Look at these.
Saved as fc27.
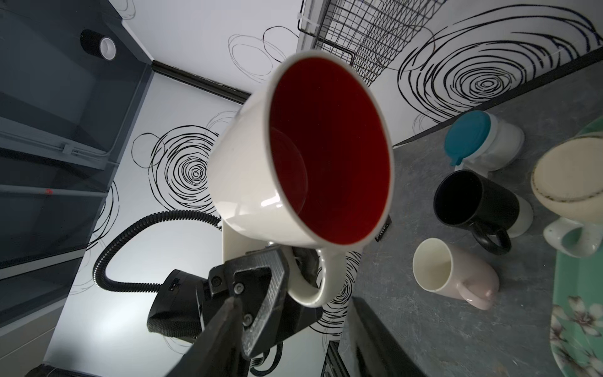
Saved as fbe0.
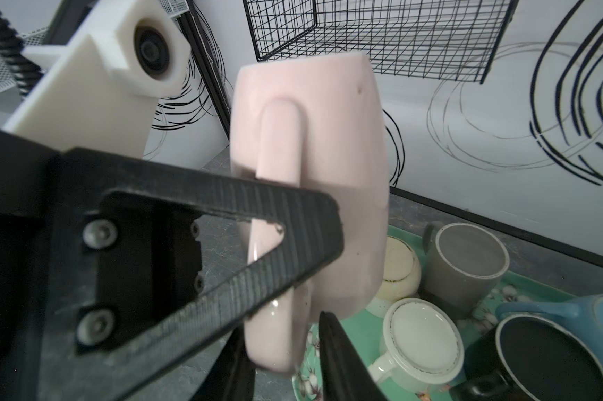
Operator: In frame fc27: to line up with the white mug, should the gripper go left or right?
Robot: right
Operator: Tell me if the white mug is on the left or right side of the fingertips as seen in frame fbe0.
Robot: right
